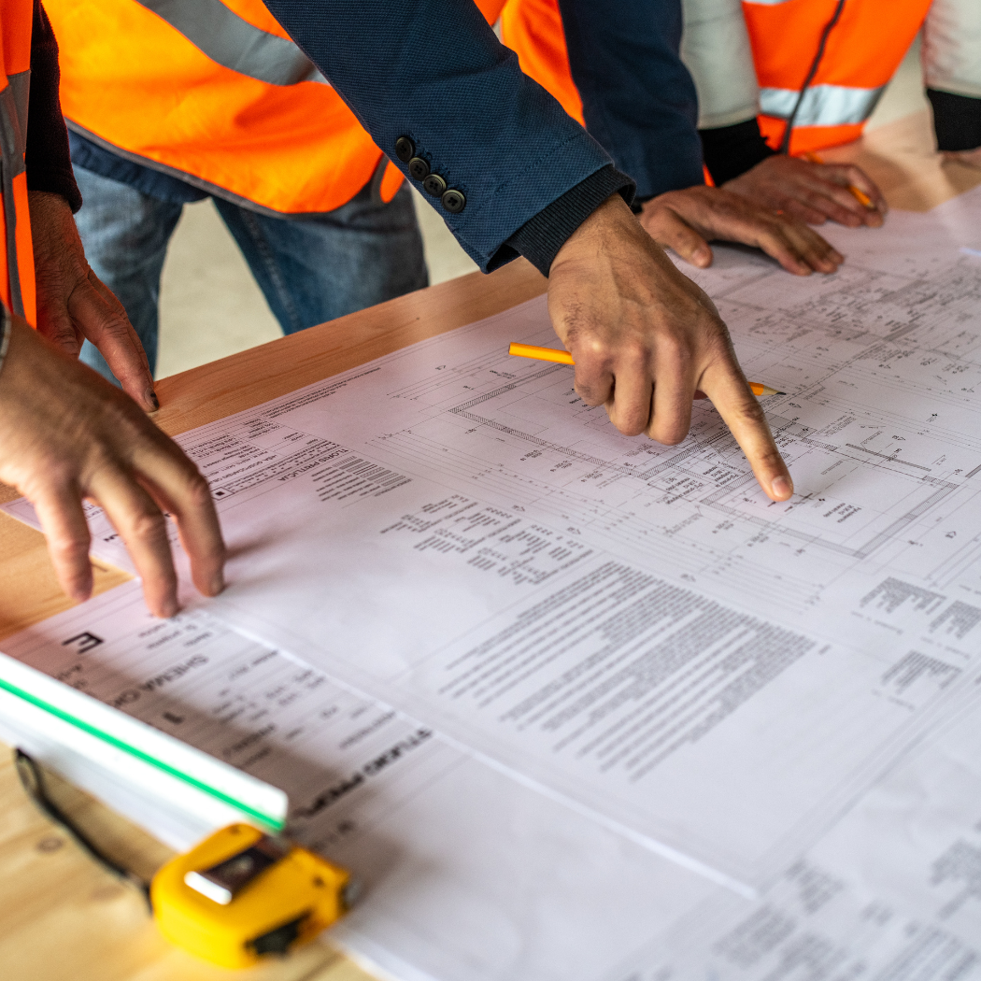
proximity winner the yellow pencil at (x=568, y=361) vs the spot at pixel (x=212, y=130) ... yellow pencil at (x=568, y=361)
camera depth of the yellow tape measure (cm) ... 57.7
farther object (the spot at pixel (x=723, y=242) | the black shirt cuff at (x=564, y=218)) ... spot at pixel (x=723, y=242)
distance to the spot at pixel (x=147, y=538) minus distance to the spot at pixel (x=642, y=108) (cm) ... -51.6
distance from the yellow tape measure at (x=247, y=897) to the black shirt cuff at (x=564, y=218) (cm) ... 44.5
